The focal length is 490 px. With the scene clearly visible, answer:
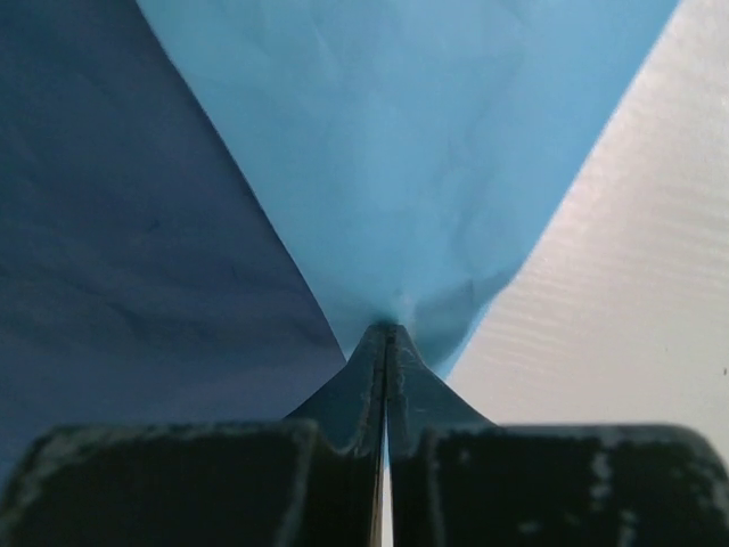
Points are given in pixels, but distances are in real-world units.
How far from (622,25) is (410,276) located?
0.076 meters

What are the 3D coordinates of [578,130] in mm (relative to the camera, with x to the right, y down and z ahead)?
(50, -33, 112)

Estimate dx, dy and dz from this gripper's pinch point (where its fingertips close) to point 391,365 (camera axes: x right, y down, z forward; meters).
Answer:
(-0.001, 0.002, -0.040)

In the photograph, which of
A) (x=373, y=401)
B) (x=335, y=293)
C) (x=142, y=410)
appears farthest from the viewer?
(x=142, y=410)

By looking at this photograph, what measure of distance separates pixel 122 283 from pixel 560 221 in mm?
120

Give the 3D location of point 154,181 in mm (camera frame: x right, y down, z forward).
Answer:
(-50, -22, 119)

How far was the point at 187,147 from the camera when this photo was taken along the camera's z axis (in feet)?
0.374

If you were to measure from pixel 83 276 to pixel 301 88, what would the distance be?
81 mm

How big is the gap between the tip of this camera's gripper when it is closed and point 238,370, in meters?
0.048

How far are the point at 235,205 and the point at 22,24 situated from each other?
0.180 feet

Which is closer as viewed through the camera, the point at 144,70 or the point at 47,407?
the point at 144,70

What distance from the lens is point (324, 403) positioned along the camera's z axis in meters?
0.087

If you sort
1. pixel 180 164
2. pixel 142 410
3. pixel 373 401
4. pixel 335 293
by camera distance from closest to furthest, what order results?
pixel 373 401 → pixel 180 164 → pixel 335 293 → pixel 142 410

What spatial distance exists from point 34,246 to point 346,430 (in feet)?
0.356

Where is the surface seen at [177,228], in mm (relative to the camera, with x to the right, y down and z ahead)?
(-47, -11, 127)

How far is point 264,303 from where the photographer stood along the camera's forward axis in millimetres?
140

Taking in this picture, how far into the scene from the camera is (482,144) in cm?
11.2

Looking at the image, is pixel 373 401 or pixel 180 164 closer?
pixel 373 401

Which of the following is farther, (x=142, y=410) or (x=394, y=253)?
(x=142, y=410)

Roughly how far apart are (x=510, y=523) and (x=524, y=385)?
14.3 centimetres

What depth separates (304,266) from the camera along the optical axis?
0.134 m

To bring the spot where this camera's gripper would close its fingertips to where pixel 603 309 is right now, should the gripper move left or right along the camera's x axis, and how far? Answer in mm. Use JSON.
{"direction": "right", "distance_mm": 65}

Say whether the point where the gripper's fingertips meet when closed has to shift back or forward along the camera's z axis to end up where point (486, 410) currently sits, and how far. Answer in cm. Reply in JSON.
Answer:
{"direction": "forward", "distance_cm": 2.1}

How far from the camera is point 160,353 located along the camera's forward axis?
15.1cm

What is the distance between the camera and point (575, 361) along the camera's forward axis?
0.156 metres

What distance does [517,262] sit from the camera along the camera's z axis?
0.436ft

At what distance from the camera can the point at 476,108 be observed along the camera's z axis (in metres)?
0.108
